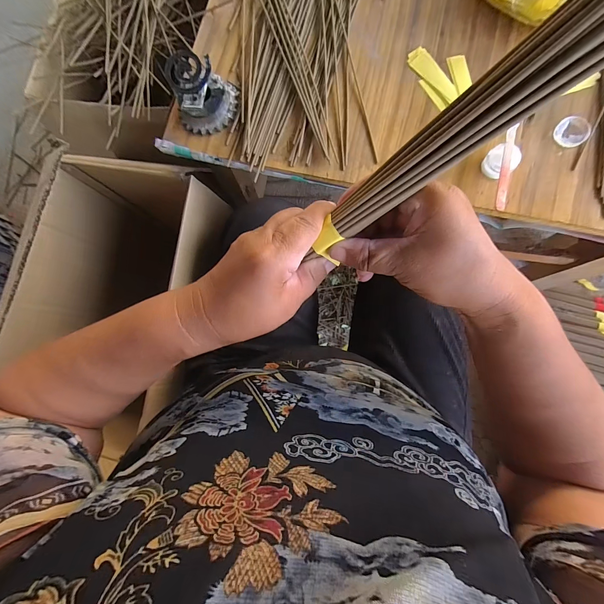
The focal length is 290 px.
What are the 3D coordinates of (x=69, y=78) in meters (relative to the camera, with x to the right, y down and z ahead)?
(-0.415, -0.400, 0.520)

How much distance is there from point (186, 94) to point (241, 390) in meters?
0.42

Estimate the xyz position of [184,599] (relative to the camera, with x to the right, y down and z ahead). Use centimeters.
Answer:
(-4.5, 11.3, 11.1)

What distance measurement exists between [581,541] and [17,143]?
1.53 meters

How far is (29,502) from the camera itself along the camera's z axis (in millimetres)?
153

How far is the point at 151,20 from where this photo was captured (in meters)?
0.48

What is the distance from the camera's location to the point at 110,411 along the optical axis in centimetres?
23.6

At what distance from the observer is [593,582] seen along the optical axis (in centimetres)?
15.0

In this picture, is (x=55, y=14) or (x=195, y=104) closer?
(x=195, y=104)

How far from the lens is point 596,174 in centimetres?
36.4

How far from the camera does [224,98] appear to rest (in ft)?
1.37

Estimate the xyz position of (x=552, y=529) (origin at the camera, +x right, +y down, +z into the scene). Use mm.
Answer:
(159, 144, 185)

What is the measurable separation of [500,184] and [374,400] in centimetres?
31.2

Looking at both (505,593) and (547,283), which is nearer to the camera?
(505,593)

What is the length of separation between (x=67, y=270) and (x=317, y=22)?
59.1cm

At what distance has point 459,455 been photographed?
0.686 feet

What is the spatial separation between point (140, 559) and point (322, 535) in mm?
80

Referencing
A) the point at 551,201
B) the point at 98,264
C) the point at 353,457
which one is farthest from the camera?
the point at 98,264

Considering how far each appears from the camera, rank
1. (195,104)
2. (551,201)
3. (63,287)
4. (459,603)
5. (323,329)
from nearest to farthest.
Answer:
(459,603) → (551,201) → (195,104) → (63,287) → (323,329)

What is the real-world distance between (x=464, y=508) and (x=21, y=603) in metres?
0.21

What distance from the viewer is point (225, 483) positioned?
154mm

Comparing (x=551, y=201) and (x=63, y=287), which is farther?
(x=63, y=287)

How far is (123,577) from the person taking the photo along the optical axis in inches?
4.59
